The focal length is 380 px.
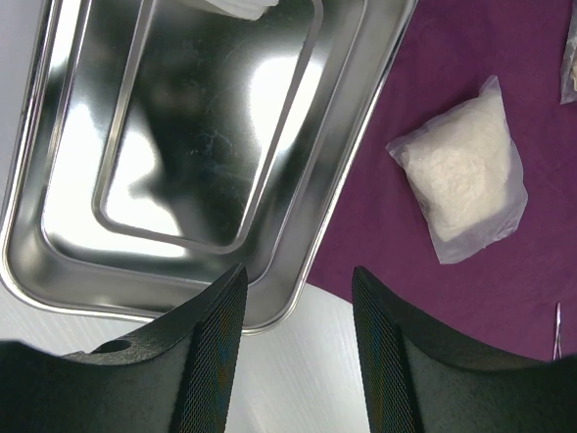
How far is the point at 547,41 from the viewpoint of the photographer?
27.2 cm

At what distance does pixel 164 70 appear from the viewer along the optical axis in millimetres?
216

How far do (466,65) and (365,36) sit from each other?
8.3cm

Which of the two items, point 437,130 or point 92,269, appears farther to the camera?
point 437,130

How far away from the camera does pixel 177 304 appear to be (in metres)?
0.23

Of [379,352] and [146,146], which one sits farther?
[146,146]

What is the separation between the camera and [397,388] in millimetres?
79

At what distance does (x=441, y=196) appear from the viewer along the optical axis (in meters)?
0.27

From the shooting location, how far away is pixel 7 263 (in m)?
0.18

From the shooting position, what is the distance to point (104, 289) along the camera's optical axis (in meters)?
0.22

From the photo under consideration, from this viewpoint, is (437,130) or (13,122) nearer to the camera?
(13,122)

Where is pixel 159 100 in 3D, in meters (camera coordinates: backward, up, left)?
(-0.221, 0.066, 0.074)

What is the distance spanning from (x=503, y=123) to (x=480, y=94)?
2.6cm

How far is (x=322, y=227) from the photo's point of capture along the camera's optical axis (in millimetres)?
227

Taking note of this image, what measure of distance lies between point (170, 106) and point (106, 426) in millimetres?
201

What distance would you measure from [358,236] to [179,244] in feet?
0.42

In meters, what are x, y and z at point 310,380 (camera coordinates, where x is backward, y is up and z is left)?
(-0.328, -0.142, -0.019)

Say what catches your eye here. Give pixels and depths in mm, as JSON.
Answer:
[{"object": "steel tray", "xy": [177, 130], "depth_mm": 229}]
